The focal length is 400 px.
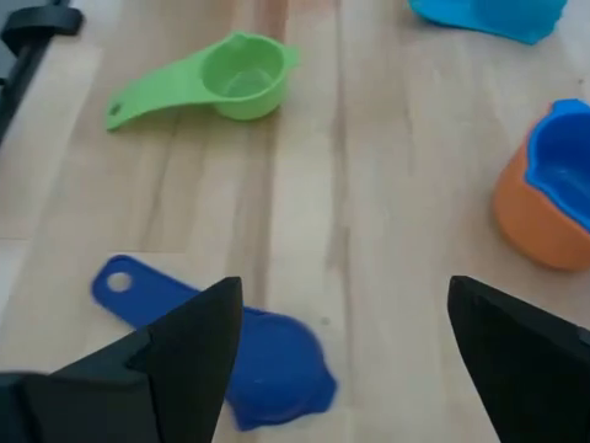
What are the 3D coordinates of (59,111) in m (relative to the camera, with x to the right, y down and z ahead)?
(-0.165, -0.077, 0.282)

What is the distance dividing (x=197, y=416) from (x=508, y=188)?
0.207 m

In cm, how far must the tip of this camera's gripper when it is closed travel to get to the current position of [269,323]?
9.9

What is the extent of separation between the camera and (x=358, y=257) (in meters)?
0.232

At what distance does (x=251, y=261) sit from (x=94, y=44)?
225mm

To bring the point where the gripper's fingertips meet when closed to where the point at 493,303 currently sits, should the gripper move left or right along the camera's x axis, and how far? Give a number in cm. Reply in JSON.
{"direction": "right", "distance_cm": 2.9}

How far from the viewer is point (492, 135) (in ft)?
0.907

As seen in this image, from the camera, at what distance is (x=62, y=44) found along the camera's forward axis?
0.314m

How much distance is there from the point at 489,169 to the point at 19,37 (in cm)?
37.0

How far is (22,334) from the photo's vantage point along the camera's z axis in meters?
0.211

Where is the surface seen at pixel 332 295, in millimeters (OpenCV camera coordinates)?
(21, 42, 222)

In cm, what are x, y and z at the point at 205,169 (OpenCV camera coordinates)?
(-5.8, -3.4, 26.0)

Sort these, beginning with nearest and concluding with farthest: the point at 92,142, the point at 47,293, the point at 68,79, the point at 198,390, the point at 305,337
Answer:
the point at 198,390, the point at 305,337, the point at 47,293, the point at 92,142, the point at 68,79

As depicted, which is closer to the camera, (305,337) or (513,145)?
(305,337)

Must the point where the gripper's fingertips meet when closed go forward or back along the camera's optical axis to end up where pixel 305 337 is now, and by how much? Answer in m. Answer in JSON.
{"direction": "forward", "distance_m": 0.091}

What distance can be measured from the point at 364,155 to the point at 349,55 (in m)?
0.097

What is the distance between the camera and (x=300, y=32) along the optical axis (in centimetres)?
32.4

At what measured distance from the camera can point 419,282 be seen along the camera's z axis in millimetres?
226

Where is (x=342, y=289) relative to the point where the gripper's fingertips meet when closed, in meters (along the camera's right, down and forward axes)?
(0.013, 0.019, 0.115)

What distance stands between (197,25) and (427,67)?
0.189 metres

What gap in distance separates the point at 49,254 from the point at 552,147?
29.9 cm

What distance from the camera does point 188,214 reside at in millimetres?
245

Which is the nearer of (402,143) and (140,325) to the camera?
(140,325)

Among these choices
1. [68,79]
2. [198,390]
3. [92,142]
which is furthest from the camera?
[68,79]

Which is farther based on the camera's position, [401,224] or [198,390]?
[401,224]

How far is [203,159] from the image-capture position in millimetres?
264

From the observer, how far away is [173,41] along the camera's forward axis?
1.041 ft
